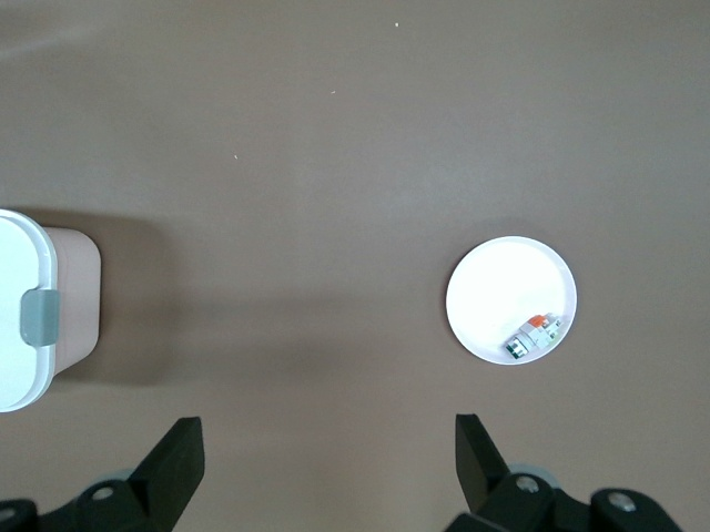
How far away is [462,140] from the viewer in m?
0.609

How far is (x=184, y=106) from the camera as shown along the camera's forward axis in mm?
617

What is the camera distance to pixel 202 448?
0.493 feet

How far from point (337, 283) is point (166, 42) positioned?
42.4 centimetres

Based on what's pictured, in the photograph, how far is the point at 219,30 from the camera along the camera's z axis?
60.7 centimetres

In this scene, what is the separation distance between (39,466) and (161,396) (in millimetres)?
230

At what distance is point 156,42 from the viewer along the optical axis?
2.004 feet

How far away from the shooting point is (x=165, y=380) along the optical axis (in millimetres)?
649

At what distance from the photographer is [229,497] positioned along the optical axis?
0.661 m

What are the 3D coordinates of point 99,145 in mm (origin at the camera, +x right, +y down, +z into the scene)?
(-379, -179, 625)

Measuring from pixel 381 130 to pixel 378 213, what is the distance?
0.387 ft

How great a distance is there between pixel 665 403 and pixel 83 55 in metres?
0.992

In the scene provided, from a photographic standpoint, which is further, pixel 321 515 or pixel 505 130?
pixel 321 515

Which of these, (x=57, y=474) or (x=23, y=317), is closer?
(x=23, y=317)

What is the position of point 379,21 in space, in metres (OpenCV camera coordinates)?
(0.031, -0.347, 0.600)

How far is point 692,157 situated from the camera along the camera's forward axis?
601mm

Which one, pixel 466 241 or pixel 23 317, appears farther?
pixel 466 241
